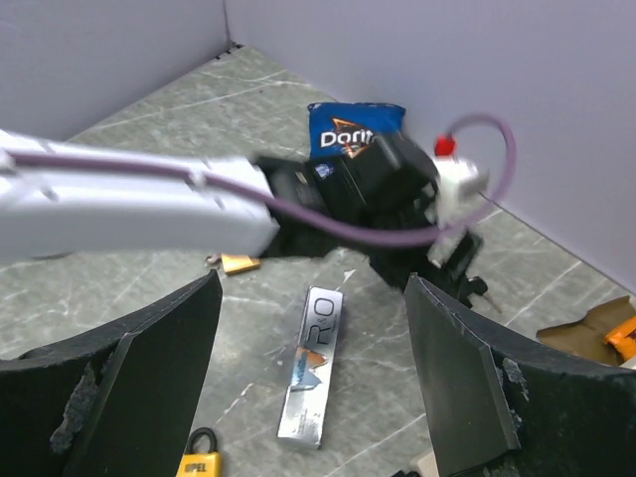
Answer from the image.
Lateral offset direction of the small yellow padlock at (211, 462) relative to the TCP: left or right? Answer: left
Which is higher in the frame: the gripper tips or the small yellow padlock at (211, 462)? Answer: the gripper tips
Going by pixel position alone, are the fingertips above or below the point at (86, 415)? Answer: above
